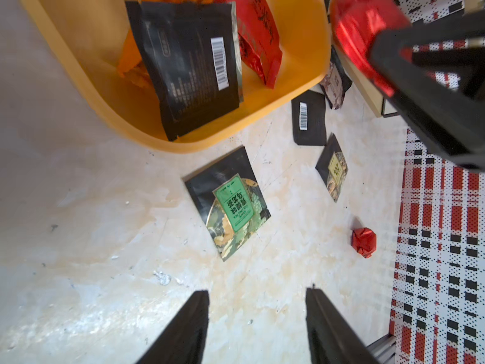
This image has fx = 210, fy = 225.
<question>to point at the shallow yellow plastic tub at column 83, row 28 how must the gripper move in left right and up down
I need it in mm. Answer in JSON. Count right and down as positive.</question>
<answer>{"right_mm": -116, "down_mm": -112}</answer>
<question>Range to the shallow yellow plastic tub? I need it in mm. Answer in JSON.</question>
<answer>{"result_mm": 140}</answer>
